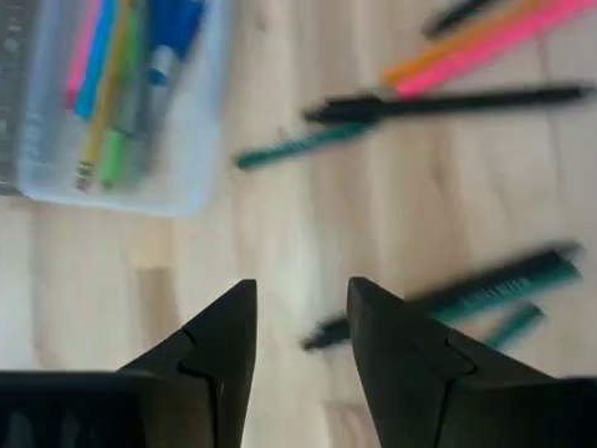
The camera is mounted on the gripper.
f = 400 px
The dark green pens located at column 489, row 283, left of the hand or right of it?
The answer is right.
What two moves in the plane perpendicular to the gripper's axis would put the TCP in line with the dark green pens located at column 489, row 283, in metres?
The gripper should go 0.098 m to the right and 0.037 m down.
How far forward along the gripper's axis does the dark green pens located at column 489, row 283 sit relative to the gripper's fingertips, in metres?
That'd be 0.079 m.
